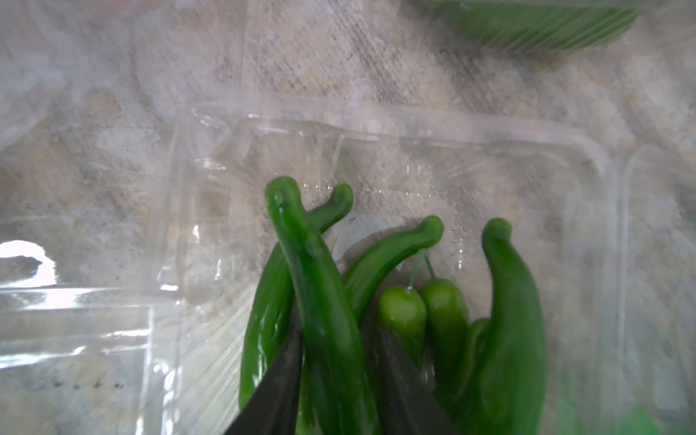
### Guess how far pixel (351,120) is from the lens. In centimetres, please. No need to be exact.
12 cm

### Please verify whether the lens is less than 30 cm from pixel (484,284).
yep

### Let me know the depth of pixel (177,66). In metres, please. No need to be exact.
0.12 m

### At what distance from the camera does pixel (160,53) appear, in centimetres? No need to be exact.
12 cm

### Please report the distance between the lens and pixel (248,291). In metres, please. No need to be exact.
0.12 m

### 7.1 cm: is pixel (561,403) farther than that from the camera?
yep

